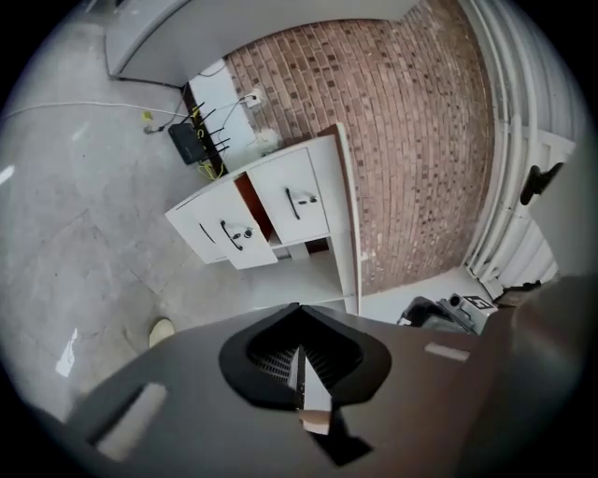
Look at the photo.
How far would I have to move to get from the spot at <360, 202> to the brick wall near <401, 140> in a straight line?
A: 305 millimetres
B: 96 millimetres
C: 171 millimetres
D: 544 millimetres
D: 544 millimetres
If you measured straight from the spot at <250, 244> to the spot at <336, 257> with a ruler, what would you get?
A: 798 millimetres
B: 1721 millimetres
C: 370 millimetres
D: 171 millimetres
C: 370 millimetres
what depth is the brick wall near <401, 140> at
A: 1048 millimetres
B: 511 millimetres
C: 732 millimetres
C: 732 millimetres
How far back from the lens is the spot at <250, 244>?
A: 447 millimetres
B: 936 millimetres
A: 447 millimetres
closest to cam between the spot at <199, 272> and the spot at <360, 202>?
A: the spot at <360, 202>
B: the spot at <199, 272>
B: the spot at <199, 272>
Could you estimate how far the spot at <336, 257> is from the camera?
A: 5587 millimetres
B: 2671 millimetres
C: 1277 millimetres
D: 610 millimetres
D: 610 millimetres
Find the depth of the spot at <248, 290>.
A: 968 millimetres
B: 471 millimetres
A: 968 millimetres
